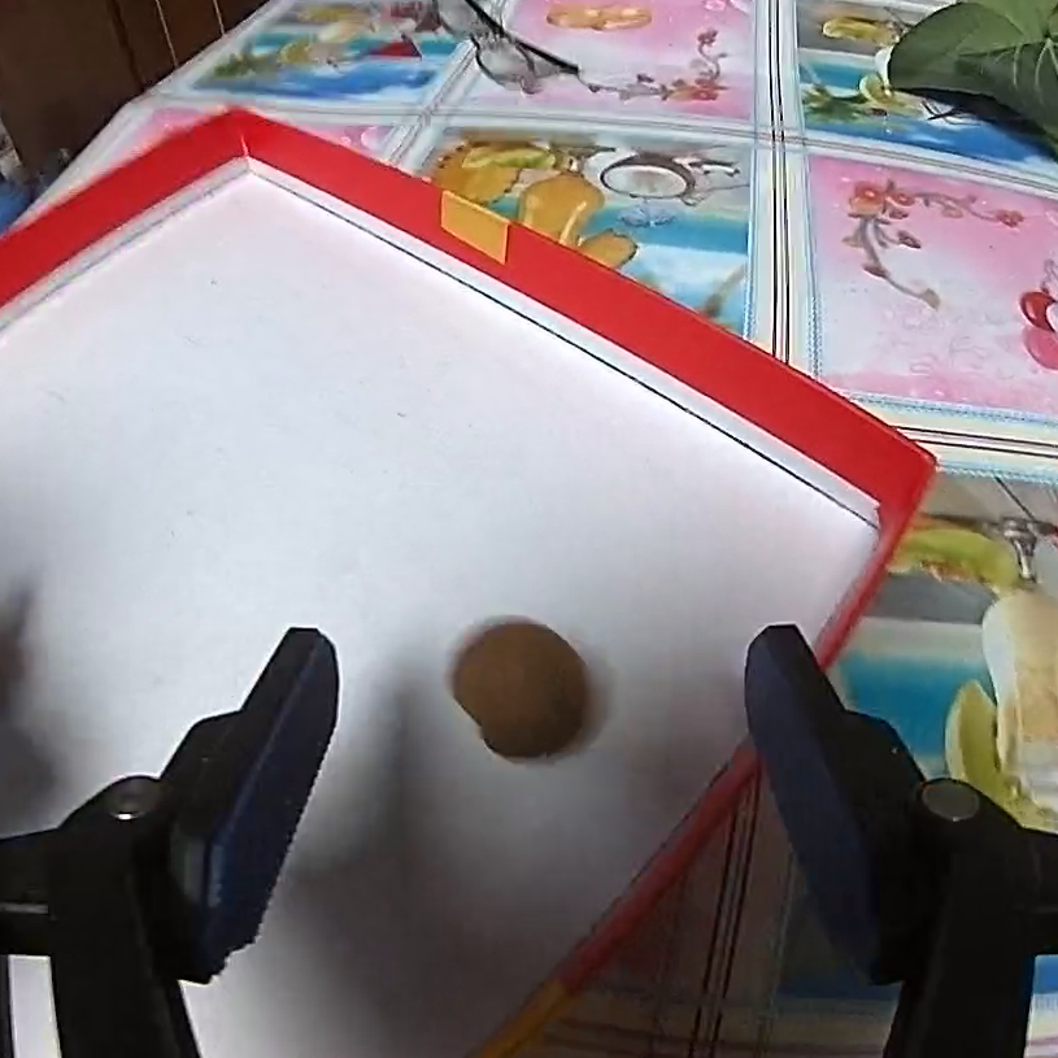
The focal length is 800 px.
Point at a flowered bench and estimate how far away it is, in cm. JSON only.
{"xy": [961, 273], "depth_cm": 22.1}
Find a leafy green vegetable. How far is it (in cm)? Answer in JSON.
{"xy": [1041, 65], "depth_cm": 24.8}
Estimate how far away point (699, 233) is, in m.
0.237
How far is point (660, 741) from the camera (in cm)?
13.5
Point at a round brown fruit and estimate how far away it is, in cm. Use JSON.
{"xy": [518, 688], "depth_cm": 14.3}
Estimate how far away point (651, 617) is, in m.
0.151
